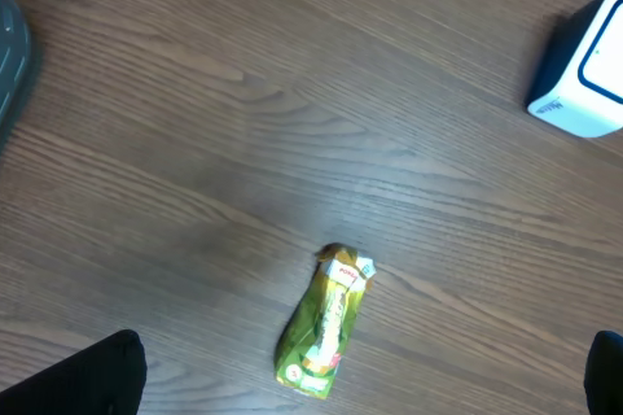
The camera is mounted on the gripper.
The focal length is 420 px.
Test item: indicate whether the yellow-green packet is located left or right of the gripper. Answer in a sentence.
From the hand's current position, the yellow-green packet is to the left.
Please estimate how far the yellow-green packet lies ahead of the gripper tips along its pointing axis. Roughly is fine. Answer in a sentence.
Counting only the direction the gripper points, the yellow-green packet is ahead of the jaw tips by 22 cm.
